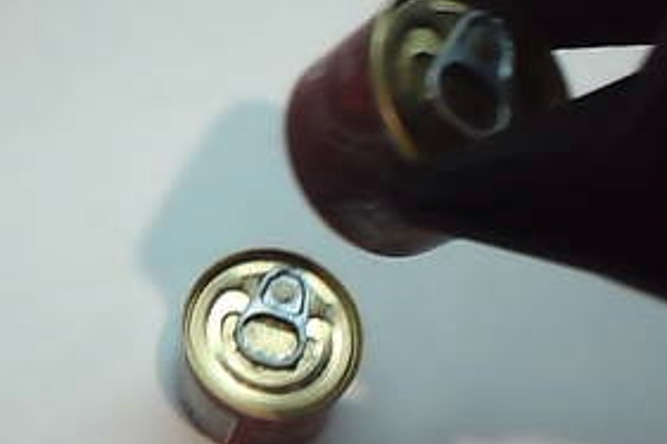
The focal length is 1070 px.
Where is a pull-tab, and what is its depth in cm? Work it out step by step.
Location: (271, 328)
Edges: (266, 367), (277, 270)
Apparent size = sqrt((277 - 266)**2 + (367 - 270)**2) = 98 px
Physical size ~ 3.0 cm
Distance = focal length * physical size / apparent size = 1070 * 3.0 / 98 = 32.8 cm
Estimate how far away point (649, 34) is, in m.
0.247
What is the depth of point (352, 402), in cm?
35.1
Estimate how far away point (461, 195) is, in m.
0.210
